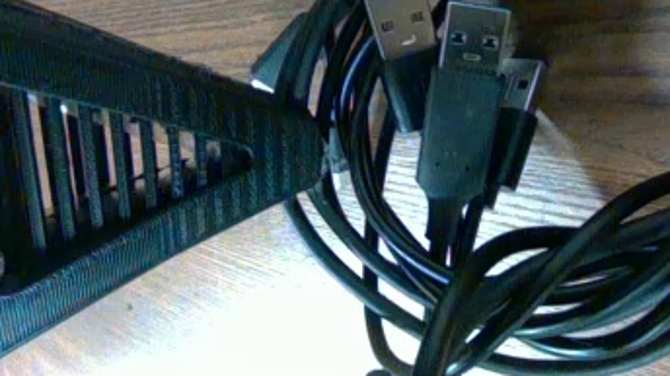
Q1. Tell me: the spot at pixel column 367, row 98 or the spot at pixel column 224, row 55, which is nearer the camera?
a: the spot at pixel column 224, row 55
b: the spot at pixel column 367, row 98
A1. b

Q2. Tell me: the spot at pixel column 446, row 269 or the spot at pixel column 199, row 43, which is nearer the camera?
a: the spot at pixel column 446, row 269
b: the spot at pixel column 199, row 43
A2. a

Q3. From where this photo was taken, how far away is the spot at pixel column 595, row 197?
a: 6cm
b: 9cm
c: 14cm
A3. c

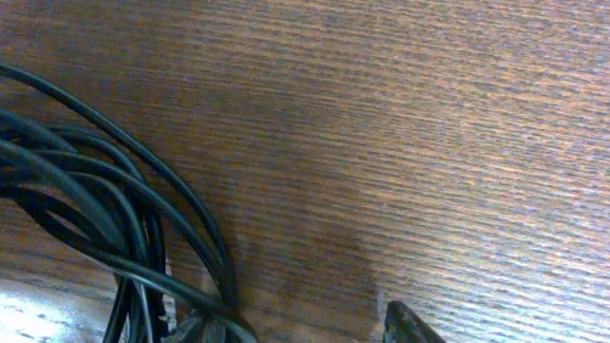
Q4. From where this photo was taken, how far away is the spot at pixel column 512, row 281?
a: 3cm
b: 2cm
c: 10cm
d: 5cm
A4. c

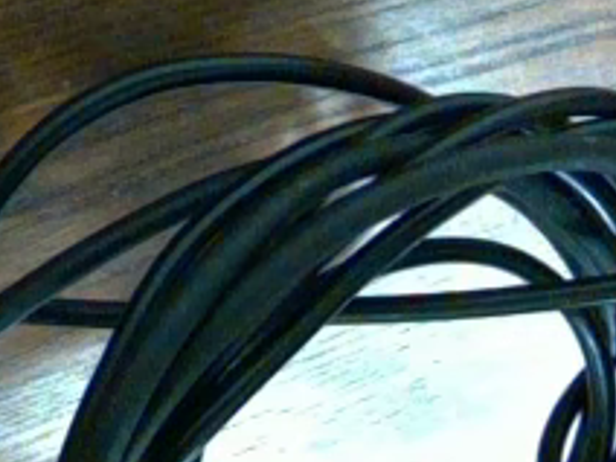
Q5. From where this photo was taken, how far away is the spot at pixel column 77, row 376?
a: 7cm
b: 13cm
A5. b

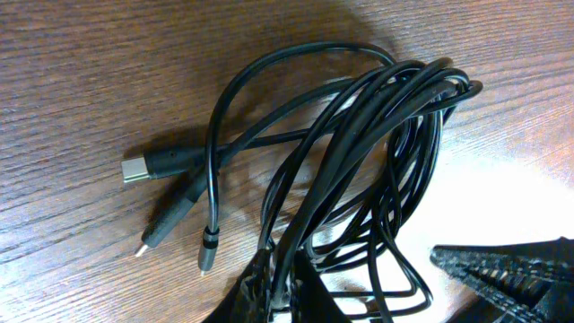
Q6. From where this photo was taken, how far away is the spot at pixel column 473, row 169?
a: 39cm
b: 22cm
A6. b

